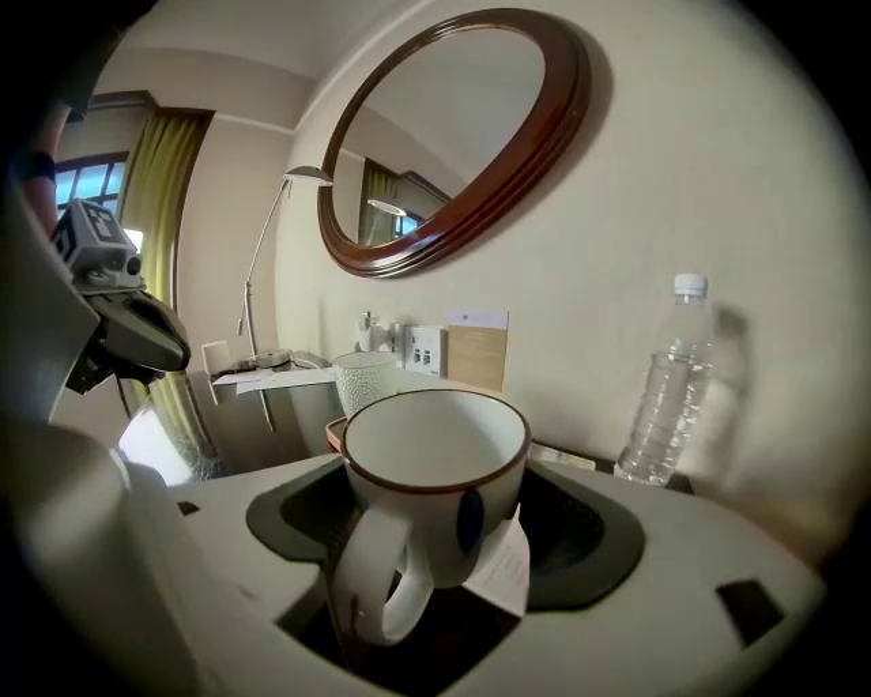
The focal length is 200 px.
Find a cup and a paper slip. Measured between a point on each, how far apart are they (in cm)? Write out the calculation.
Cup: at (368, 379), depth ≈ 21.0 cm
Paper slip: at (291, 379), depth ≈ 45.9 cm
Offset in the image plane ≈ 30.6 cm
Depth offset = 45.9 - 21.0 = 24.9 cm
Total distance = √(offset in the image plane² + depth offset²) = √(30.6² + 24.9²) = 39.5 cm
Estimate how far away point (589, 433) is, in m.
0.225
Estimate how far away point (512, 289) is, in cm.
26.4
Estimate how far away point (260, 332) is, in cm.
101.2
